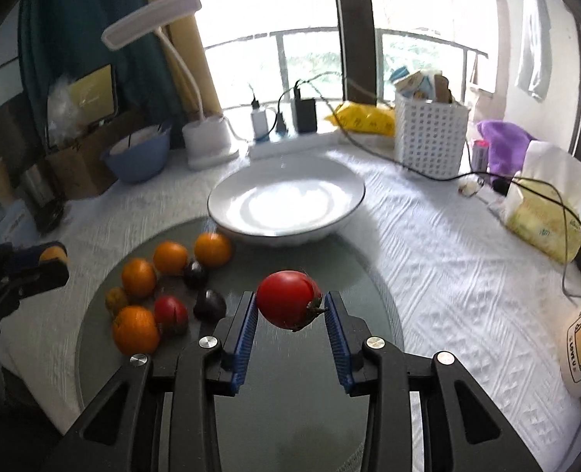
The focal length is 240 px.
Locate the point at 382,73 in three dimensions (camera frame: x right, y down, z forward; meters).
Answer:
(0.740, -1.308, 1.492)

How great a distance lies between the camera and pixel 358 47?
1.136 feet

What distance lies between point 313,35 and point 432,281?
1.942 meters

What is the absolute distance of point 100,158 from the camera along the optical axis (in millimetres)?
338

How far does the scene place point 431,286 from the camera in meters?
0.177

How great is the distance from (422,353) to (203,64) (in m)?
0.537

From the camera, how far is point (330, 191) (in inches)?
11.29

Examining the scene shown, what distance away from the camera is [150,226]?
0.961 feet

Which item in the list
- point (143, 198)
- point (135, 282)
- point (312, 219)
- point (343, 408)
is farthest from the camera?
point (143, 198)

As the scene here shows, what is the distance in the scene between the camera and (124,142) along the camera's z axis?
1.304 ft

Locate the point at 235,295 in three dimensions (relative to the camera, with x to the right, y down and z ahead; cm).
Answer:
(-4.7, 5.1, 19.6)

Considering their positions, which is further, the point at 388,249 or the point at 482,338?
the point at 388,249

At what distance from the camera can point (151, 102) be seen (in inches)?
17.26

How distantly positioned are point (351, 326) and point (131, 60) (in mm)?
701

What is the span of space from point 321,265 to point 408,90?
0.257m

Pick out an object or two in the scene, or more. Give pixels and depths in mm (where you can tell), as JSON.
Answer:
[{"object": "empty white ceramic bowl", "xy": [344, 210]}, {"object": "grey glass turntable", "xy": [293, 400]}, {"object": "round red tomato", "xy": [287, 299], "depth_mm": 105}]

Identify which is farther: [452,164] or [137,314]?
[452,164]

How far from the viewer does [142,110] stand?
0.469 m
